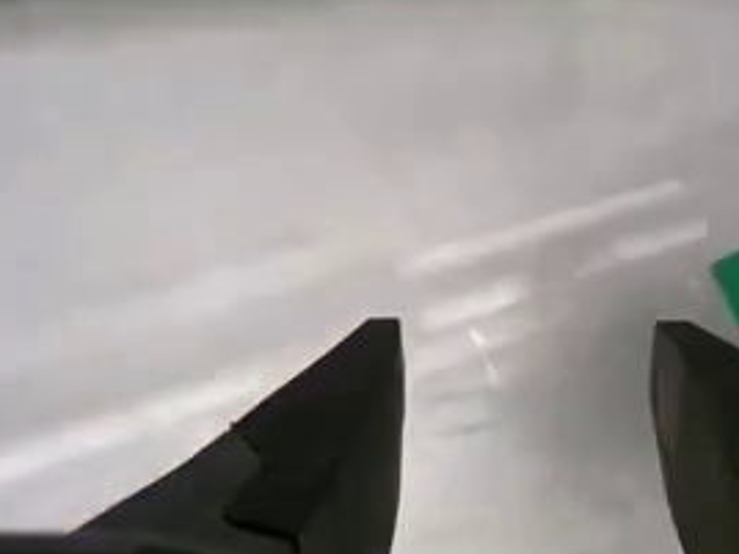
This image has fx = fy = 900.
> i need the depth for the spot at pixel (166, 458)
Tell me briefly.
Roughly 274mm.
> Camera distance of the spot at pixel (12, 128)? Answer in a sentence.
It's 295mm away.
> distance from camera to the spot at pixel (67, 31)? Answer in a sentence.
I'd say 316mm.
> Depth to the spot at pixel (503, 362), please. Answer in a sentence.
The camera is 331mm from the spot at pixel (503, 362).
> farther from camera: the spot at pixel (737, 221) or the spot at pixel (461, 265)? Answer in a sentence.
I'd go with the spot at pixel (737, 221).
